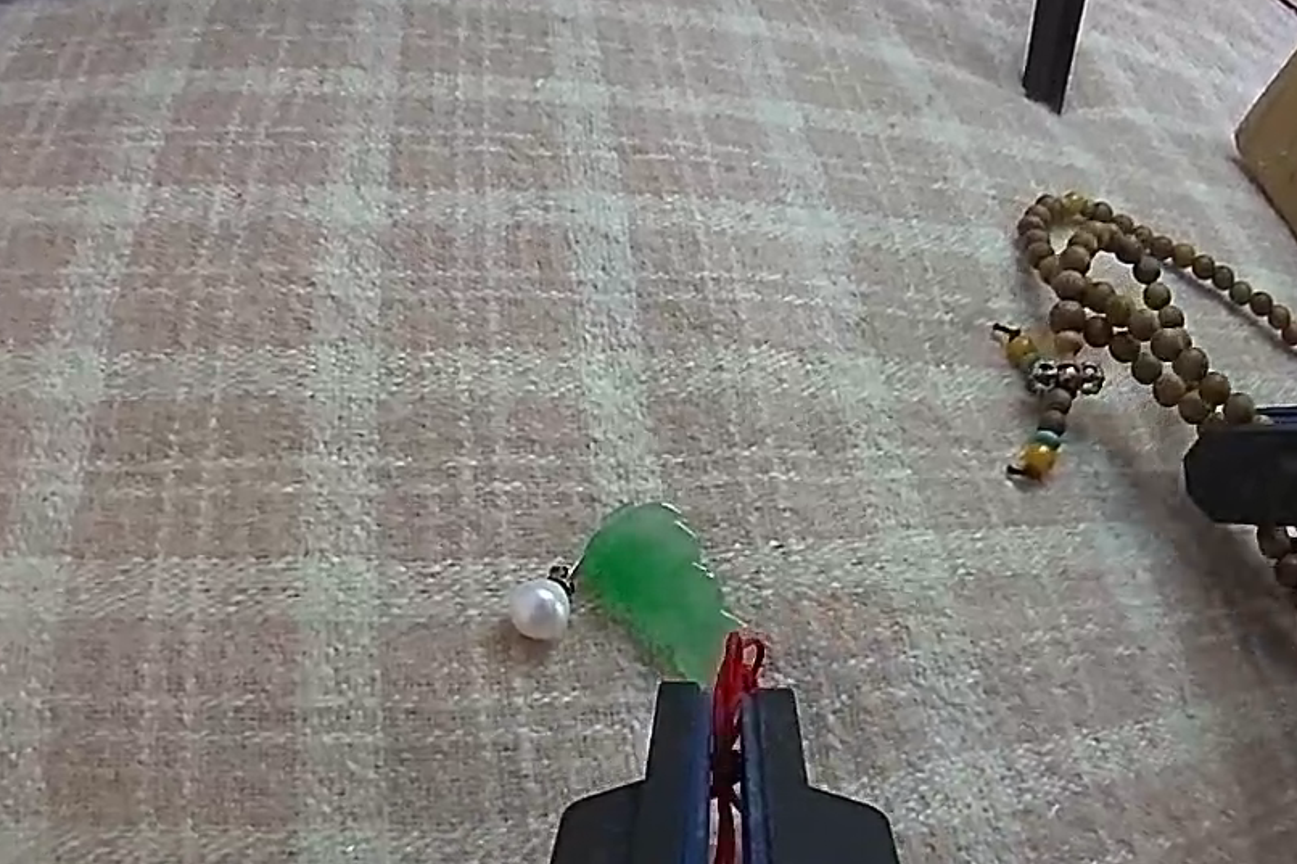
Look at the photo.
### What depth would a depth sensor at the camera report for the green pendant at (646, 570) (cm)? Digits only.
14.9

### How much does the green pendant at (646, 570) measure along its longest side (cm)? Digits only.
2.6

